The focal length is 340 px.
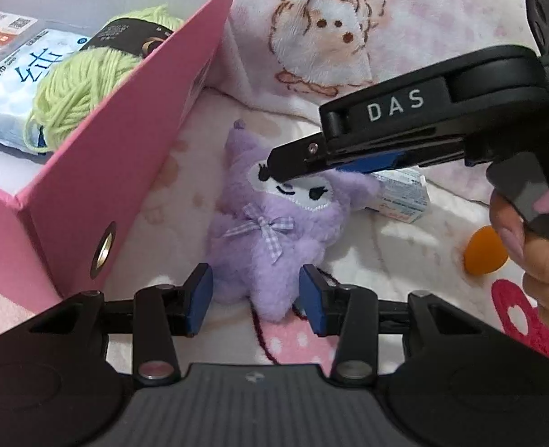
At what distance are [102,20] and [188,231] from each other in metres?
0.185

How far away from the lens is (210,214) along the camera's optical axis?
0.676ft

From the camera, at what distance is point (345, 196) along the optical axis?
0.677 ft

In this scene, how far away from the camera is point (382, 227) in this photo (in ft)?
0.834

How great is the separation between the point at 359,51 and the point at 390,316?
0.773 ft

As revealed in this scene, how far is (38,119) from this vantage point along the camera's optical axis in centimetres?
14.6

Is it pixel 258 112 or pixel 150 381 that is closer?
pixel 150 381

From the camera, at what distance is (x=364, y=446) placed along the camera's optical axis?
0.149 feet

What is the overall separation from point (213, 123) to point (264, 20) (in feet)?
0.302

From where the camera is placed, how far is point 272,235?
0.178 metres

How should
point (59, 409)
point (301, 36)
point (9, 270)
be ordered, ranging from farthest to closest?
1. point (301, 36)
2. point (9, 270)
3. point (59, 409)

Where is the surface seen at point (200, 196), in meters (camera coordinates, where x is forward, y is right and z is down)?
(0.211, -0.046, -0.017)

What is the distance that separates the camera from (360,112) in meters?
0.107

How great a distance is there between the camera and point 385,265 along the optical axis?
0.232 meters

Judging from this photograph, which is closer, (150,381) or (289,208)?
(150,381)

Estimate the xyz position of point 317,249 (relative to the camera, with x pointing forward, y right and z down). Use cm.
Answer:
(18.8, 2.4, 1.4)

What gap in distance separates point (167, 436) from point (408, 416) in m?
0.041

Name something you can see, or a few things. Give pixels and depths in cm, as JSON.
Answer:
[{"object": "purple plush toy", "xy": [276, 226], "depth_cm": 18.1}, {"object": "pink box", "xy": [77, 167], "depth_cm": 8.1}, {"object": "blue wet-wipe pack", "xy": [9, 94], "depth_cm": 16.1}]
